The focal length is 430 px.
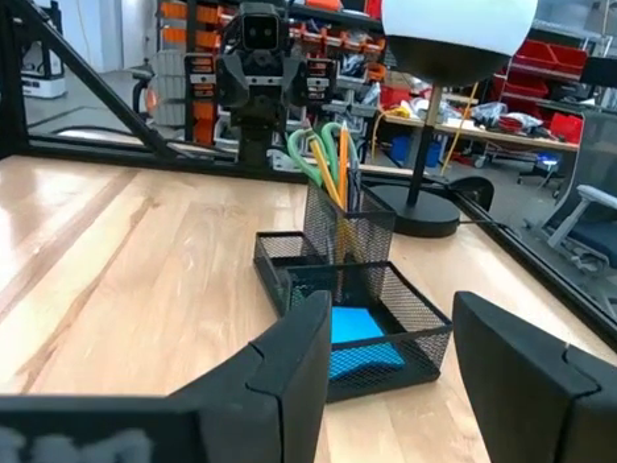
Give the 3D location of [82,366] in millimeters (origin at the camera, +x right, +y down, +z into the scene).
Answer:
(-154, 93, 306)

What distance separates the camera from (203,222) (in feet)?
1.799

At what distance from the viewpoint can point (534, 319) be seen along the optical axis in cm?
42.7

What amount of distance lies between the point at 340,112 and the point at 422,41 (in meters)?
1.761

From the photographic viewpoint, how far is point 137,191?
2.007 feet

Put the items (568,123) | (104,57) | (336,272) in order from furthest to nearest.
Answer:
(104,57) > (568,123) > (336,272)

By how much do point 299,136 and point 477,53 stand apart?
25.0 cm

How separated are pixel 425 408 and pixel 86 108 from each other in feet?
15.970

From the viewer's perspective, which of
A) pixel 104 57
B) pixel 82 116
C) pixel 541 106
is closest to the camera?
pixel 541 106

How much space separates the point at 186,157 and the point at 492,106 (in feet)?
7.885

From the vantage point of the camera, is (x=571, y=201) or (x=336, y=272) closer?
(x=336, y=272)

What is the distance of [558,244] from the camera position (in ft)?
6.701

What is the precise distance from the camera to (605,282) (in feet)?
6.981

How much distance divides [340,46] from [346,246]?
2.014 m

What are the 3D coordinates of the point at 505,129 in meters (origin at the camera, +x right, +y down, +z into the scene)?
(1.195, -0.615, 2.470)

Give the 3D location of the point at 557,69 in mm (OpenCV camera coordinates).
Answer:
(2025, -1323, 3270)

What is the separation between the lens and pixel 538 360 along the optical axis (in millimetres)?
64

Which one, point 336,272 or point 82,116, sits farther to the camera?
point 82,116

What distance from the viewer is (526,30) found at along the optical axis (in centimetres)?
49.9

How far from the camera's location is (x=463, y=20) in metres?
0.477

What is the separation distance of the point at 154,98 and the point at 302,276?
8.971 ft

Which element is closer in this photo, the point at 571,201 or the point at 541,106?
the point at 571,201

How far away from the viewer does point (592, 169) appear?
2.086 m
